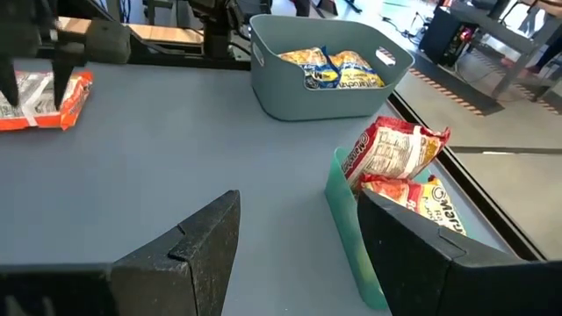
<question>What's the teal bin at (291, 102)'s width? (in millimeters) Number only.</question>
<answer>285</answer>
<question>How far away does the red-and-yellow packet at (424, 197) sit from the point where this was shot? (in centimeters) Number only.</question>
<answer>32.1</answer>
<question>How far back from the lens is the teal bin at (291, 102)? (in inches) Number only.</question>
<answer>18.6</answer>
